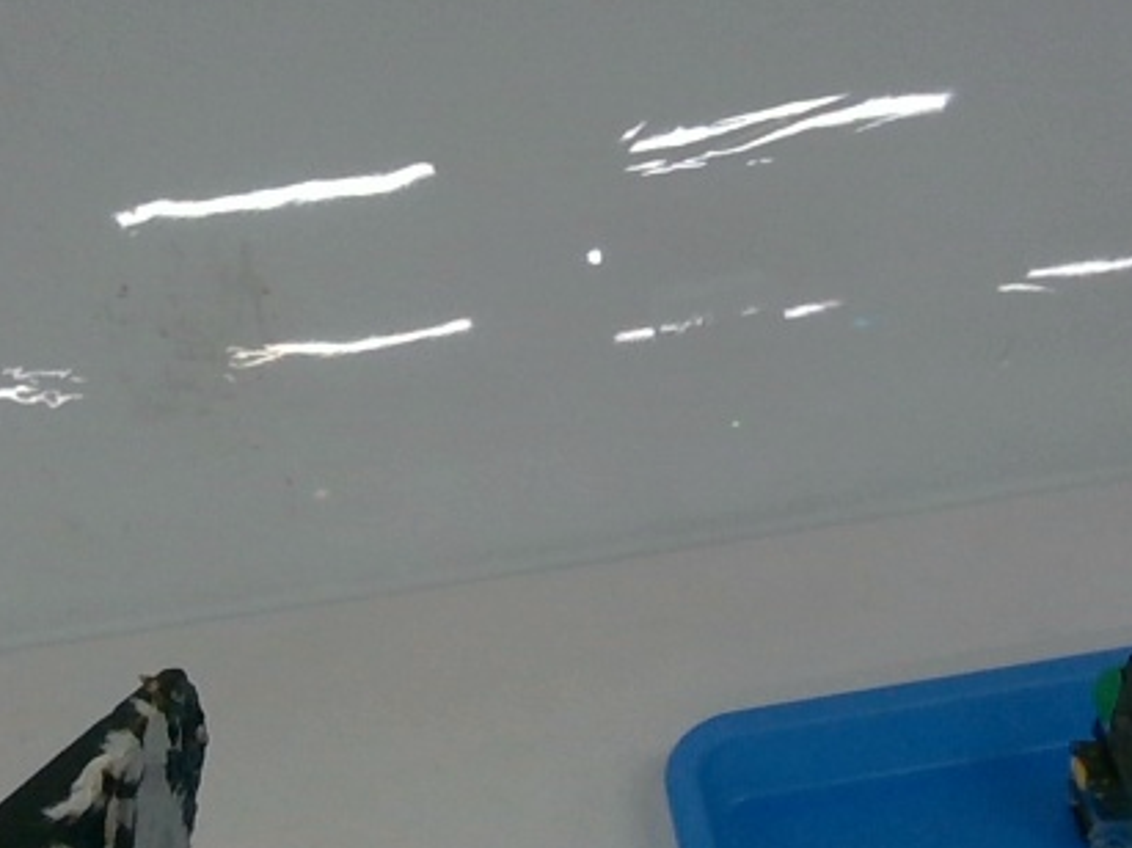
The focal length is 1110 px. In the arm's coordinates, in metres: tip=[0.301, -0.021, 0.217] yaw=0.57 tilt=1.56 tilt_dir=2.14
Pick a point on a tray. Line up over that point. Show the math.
Tray: at (703, 794)
Spot straight below the gripper: below the image
Gap right in the image ≈ 0.016 m
Gap up in the image ≈ 0.237 m
Image right, in the arm's axes = (cos(yaw), sin(yaw)) = (cos(0.57), sin(0.57)) = (0.842, 0.540)
Image up, in the arm's axes = (-sin(yaw), cos(yaw)) = (-0.540, 0.842)
Move = gap right × image right + gap up × image up = 0.016 × (0.842, 0.540) + 0.237 × (-0.540, 0.842) = (-0.115, 0.208) m
Goal = tip + move = (0.301, -0.021) + (-0.115, 0.208) = (0.186, 0.187) m
Distance to move = √((-0.115)² + 0.208²) = 0.238 m
Lined up before the move (within 0.02 m)? 0.238 ≥ 0.02, so no
